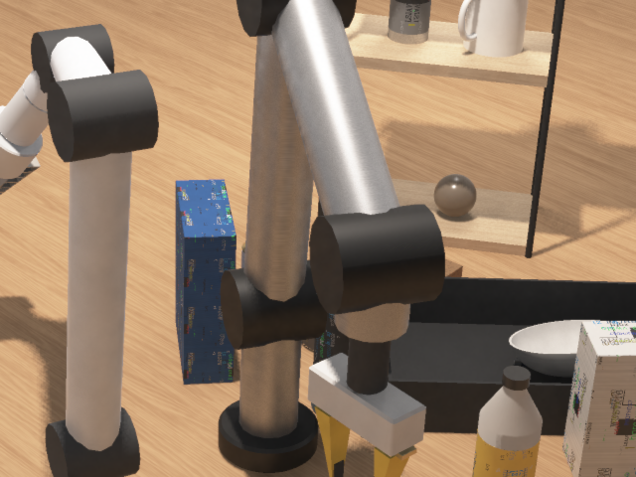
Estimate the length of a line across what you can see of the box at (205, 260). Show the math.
Physical span ≈ 26.4 cm
Edge pixels: (204, 383), (206, 180)
Span in the image = sqrt((206 - 204)^2 + (383 - 180)^2) = 203 px
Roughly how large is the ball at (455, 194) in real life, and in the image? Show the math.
Physical span ≈ 6.6 cm
Edge pixels: (440, 210), (470, 179)
Span in the image = sqrt((470 - 440)^2 + (210 - 179)^2) = 43 px
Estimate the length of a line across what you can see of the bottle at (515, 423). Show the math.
Physical span ≈ 6.7 cm
Edge pixels: (479, 419), (541, 426)
Span in the image = sqrt((541 - 479)^2 + (426 - 419)^2) = 62 px
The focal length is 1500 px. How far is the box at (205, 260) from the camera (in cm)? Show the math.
Depth = focal length * physical span / span in the image = 1500 * 26.4 / 203 = 195.1 cm
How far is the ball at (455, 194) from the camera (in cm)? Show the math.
Depth = focal length * physical span / span in the image = 1500 * 6.6 / 43 = 230.2 cm
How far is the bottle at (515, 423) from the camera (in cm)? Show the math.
Depth = focal length * physical span / span in the image = 1500 * 6.7 / 62 = 162.1 cm
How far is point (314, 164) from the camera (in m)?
1.426
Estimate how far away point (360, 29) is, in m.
2.274
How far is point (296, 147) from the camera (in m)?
1.588
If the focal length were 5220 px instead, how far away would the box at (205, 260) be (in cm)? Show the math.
Depth = focal length * physical span / span in the image = 5220 * 26.4 / 203 = 678.9 cm
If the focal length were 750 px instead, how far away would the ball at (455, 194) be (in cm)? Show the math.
Depth = focal length * physical span / span in the image = 750 * 6.6 / 43 = 115.1 cm
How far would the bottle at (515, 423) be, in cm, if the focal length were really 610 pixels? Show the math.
Depth = focal length * physical span / span in the image = 610 * 6.7 / 62 = 65.9 cm
